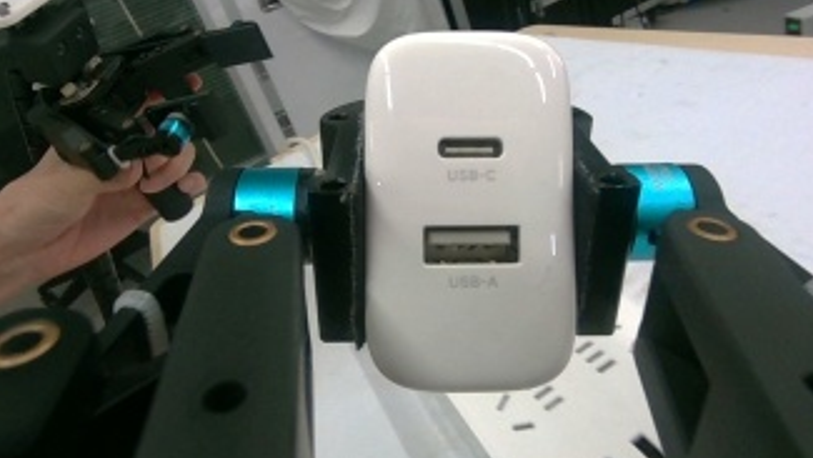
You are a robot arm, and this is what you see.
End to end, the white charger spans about 6 centimeters.
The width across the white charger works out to 4 centimeters.
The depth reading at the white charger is 9 centimeters.
